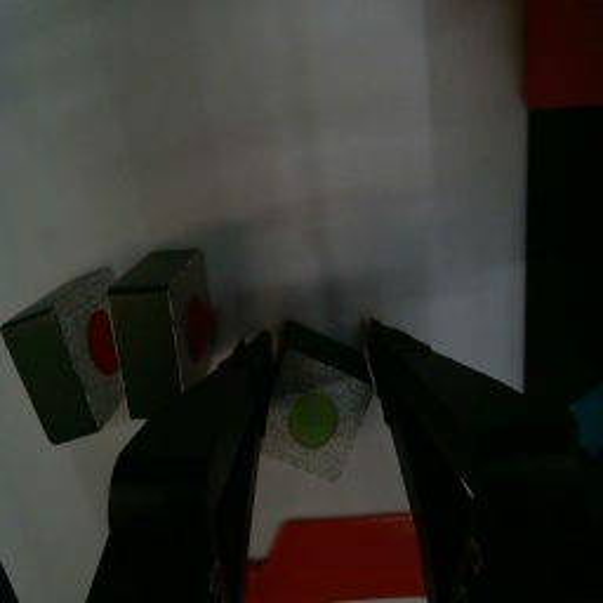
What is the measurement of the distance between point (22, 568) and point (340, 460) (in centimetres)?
20.1

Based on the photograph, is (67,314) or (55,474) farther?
(55,474)

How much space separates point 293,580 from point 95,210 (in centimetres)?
17.3

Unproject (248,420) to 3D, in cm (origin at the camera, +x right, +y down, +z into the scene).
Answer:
(-1.6, 2.6, 10.8)

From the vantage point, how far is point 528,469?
0.071m

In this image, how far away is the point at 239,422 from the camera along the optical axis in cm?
9.3

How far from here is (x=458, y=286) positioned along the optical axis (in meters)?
0.158

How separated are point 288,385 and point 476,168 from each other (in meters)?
0.098

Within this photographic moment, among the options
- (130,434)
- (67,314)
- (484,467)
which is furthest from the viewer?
(130,434)

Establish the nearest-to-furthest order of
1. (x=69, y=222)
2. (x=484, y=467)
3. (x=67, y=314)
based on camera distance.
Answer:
(x=484, y=467), (x=67, y=314), (x=69, y=222)

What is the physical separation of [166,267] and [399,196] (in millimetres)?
94

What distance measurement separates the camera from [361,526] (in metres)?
0.190

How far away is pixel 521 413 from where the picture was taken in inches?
3.10

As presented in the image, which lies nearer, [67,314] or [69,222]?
[67,314]

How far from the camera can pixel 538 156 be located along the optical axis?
140 mm

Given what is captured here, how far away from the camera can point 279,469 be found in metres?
0.186

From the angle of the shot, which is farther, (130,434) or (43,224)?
(130,434)

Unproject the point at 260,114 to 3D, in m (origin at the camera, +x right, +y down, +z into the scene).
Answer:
(-0.017, -0.055, 0.143)

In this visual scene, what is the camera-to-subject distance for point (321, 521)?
0.192 metres

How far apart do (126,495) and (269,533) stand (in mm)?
144

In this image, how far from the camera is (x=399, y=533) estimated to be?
190 mm

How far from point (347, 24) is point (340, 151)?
0.034 meters

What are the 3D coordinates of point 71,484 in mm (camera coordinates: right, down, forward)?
(-124, 73, 195)
